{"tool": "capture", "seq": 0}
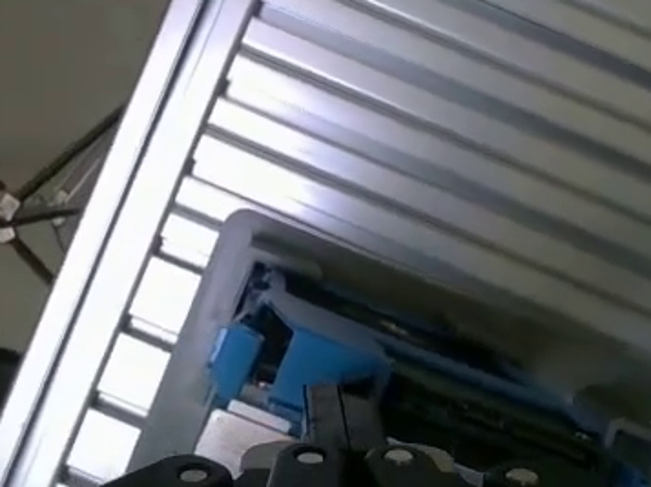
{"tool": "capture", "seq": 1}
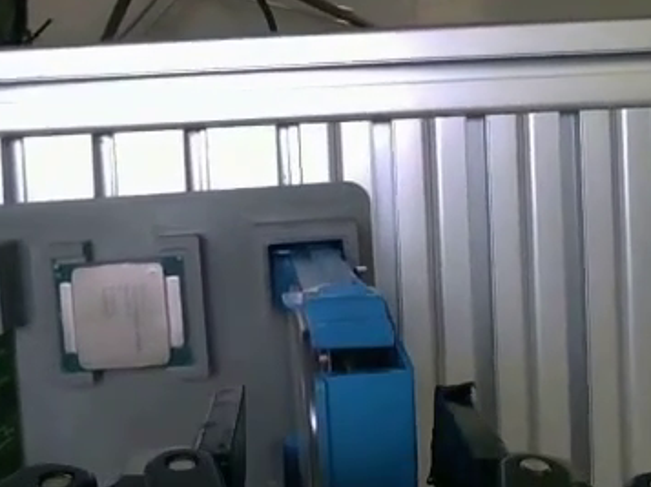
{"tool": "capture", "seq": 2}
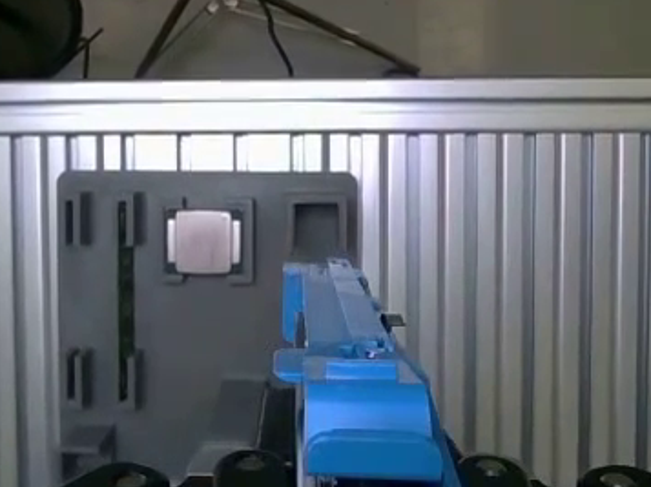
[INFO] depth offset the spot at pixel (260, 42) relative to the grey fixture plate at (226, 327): 73.3 cm
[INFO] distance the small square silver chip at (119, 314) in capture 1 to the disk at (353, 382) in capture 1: 15.7 cm
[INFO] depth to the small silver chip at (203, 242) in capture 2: 47.6 cm
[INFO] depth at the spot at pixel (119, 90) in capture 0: 109.5 cm
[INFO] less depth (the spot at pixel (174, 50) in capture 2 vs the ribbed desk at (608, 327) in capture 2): the ribbed desk at (608, 327) in capture 2
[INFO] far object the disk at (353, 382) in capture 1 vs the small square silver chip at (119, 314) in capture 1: the small square silver chip
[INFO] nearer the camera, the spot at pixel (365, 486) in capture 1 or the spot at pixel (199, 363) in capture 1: the spot at pixel (365, 486) in capture 1
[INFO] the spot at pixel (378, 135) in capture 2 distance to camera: 49.7 cm
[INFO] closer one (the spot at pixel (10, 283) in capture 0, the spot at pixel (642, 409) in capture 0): the spot at pixel (642, 409) in capture 0
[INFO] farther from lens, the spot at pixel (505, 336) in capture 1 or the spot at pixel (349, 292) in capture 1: the spot at pixel (505, 336) in capture 1
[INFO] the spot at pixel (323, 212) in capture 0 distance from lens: 33.6 cm
